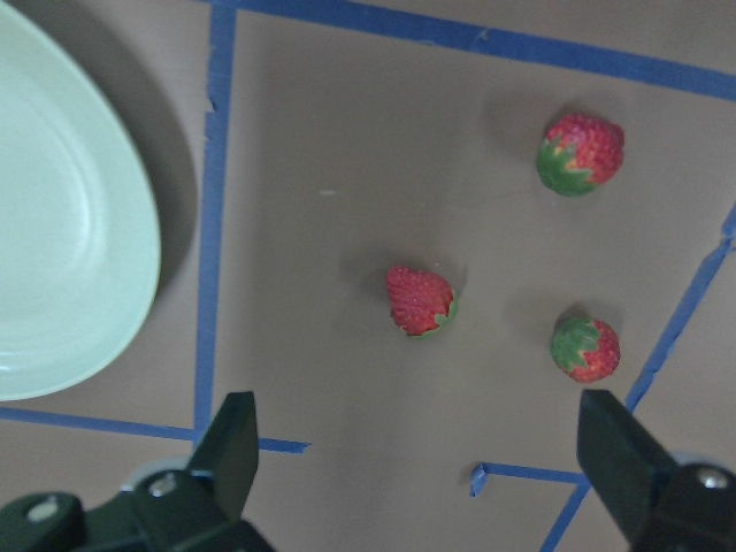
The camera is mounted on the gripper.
| vertical end effector jog to the plate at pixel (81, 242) in wrist frame | up 0.035 metres |
| the plate left-right offset from the gripper axis | left 0.147 metres |
| fingertip-to-strawberry at pixel (581, 150) displacement | right 0.064 metres, up 0.075 metres and forward 0.061 metres |
